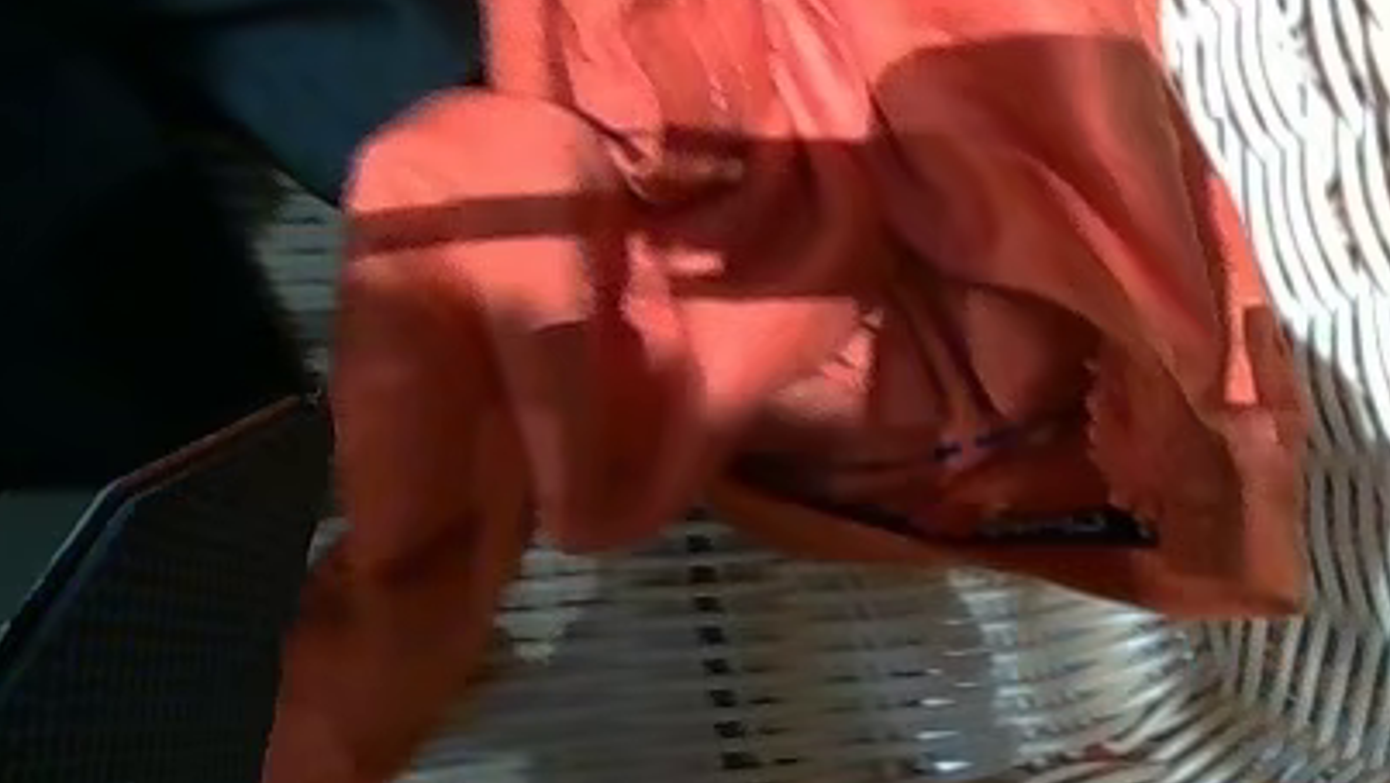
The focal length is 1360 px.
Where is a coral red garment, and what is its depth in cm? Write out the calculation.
Pixel: (822, 229)
Opposite edges: (363, 153), (1202, 153)
Span in pixels = 1202 − 363 = 839 px
Physical span ≈ 10.9 cm
Distance from the camera = focal length × physical span ÷ span in pixels = 1360 × 10.9 ÷ 839 = 17.7 cm
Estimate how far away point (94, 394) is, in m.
0.173
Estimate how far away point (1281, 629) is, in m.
0.209
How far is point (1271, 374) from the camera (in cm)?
18.2
